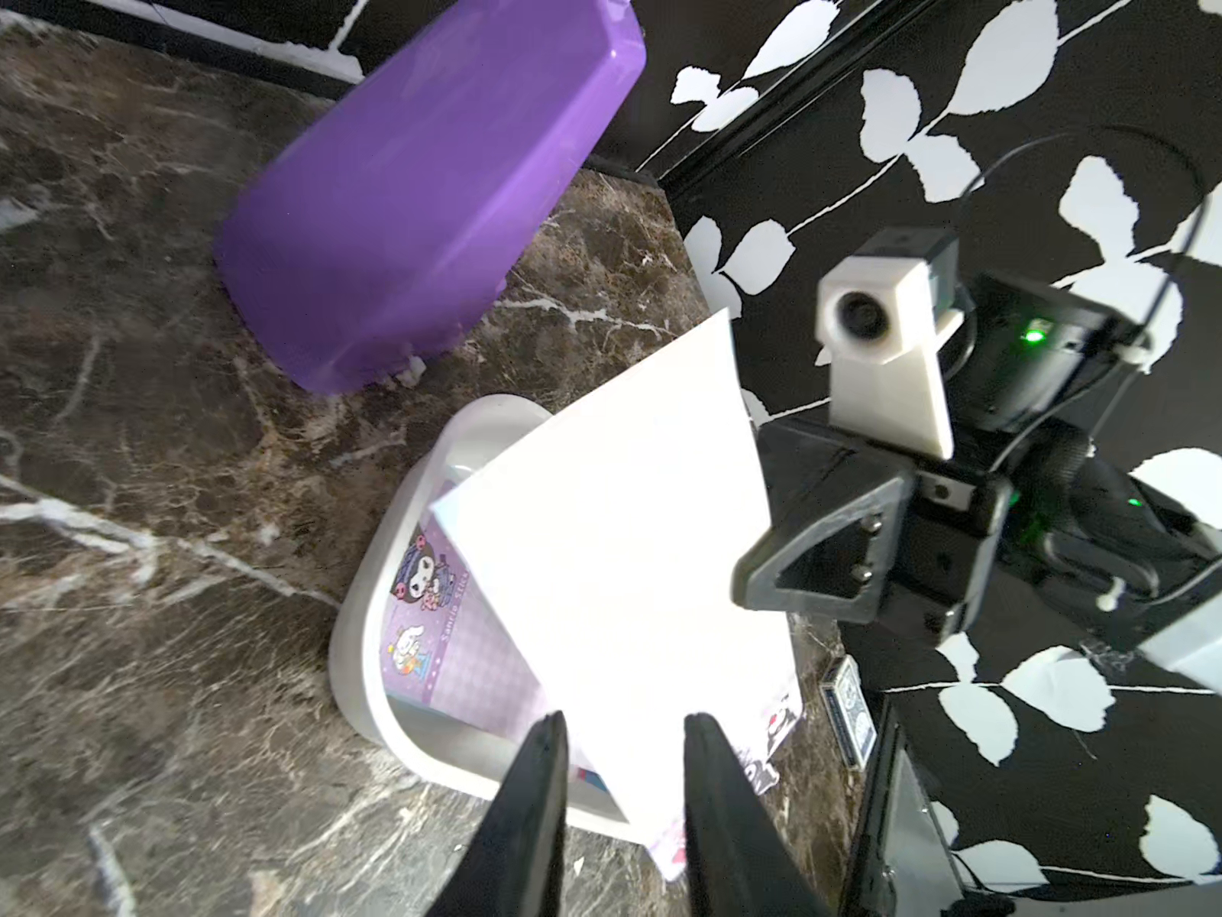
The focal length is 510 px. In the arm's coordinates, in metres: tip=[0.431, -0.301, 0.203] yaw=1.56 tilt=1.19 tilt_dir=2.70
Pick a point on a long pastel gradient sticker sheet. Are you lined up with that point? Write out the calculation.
Long pastel gradient sticker sheet: at (601, 529)
Spot straight below the gripper: (276, 753)
Offset right in the picture ≈ 0.015 m
Offset up in the picture ≈ 0.048 m
Picture right, in the arm's axes = (cos(yaw), sin(yaw)) = (cos(1.56), sin(1.56)) = (0.011, 1.000)
Picture up, in the arm's axes = (-sin(yaw), cos(yaw)) = (-1.000, 0.011)
Move = offset right × picture right + offset up × picture up = 0.015 × (0.011, 1.000) + 0.048 × (-1.000, 0.011) = (-0.048, 0.016) m
New position = tip + move = (0.431, -0.301) + (-0.048, 0.016) = (0.383, -0.285) m
Length of the move = √((-0.048)² + 0.016²) = 0.051 m
Lined up (within 0.02 m)? 0.051 ≥ 0.02, so no
